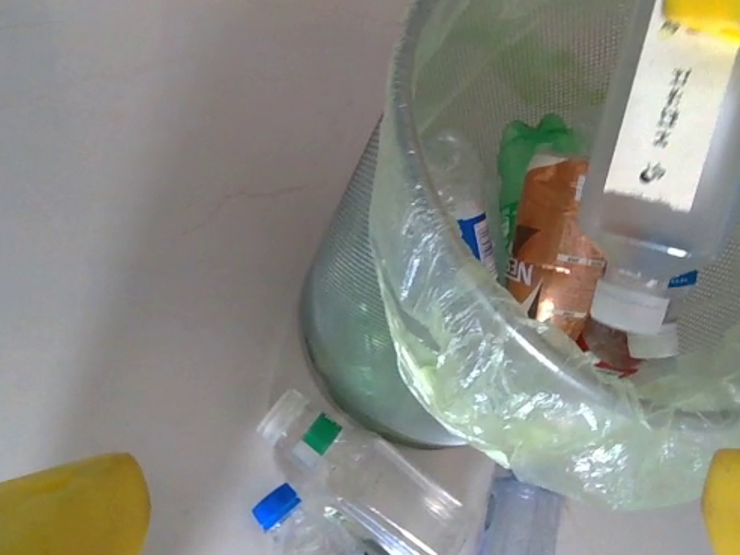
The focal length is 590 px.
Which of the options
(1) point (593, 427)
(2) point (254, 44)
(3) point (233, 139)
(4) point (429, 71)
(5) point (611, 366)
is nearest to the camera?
(1) point (593, 427)

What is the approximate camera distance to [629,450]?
0.213 meters

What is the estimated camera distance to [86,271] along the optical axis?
44.9 cm

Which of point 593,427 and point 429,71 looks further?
point 429,71

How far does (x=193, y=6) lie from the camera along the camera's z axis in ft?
1.867

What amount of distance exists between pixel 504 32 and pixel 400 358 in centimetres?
19.5

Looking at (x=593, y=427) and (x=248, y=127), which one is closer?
(x=593, y=427)

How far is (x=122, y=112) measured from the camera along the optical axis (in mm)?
505

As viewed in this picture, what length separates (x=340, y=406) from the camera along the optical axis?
450 millimetres

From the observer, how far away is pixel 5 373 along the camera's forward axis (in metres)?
0.409

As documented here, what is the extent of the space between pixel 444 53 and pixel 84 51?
36.3 cm

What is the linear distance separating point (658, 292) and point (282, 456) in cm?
30.3

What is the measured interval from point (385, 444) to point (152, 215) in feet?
0.835

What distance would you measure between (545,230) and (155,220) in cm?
31.0

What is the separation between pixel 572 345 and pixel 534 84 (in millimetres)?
233

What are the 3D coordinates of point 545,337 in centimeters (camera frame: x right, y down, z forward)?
(6.4, 2.2, 21.1)

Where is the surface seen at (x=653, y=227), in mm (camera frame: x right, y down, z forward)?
(111, -19, 222)

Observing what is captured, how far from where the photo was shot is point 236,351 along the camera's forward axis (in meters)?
0.463

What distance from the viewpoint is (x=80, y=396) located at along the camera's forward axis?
0.418m

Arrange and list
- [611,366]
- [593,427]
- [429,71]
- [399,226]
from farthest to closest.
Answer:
[611,366] → [429,71] → [399,226] → [593,427]

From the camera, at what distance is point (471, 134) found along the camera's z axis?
0.422 meters

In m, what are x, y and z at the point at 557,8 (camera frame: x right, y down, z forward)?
(0.108, -0.156, 0.330)

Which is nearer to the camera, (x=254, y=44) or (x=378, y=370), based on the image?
(x=378, y=370)
